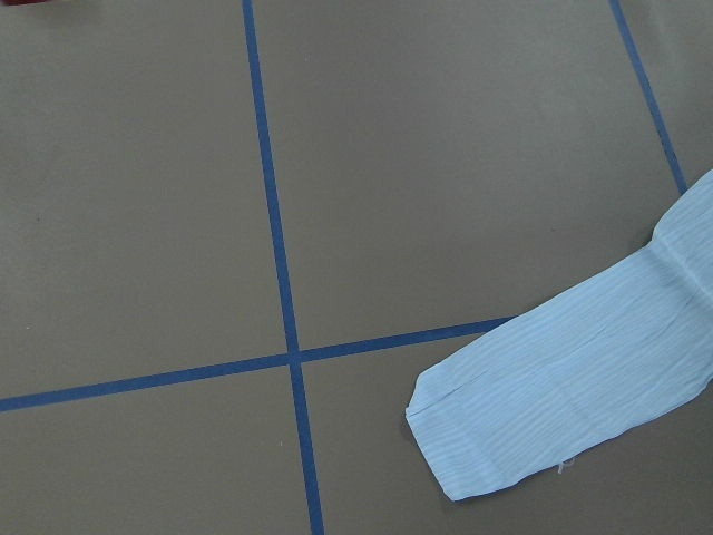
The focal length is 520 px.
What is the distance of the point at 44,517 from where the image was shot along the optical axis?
1.329 ft

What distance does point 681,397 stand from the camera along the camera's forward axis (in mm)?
459

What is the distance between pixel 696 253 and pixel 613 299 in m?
0.100

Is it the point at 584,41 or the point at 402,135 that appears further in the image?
the point at 584,41

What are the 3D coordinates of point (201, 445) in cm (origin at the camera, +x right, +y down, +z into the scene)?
(-12.8, 14.4, 42.6)

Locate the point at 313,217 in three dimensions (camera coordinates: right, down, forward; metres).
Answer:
(-0.041, -0.049, 0.485)

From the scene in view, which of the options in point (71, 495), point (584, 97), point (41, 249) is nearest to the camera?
point (71, 495)

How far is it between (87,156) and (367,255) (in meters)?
0.280

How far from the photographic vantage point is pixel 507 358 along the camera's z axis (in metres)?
0.459

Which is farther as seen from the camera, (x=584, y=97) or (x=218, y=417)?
(x=584, y=97)

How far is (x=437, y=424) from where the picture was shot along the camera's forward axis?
43.9 cm

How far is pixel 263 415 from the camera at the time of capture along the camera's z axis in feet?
1.428

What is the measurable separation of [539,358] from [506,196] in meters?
0.156

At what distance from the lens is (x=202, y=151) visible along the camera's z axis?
1.630 ft

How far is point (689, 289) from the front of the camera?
1.592ft

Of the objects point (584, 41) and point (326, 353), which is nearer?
point (326, 353)

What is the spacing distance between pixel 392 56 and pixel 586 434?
1.336 ft

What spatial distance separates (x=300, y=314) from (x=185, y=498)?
174 millimetres

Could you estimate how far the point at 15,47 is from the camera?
1.693ft

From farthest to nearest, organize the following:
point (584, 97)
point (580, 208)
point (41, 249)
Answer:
point (584, 97) → point (580, 208) → point (41, 249)

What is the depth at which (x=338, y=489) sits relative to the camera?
423mm

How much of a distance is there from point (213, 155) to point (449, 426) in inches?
12.97

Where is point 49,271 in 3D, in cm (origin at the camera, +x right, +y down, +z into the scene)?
(-27.2, 0.1, 45.8)
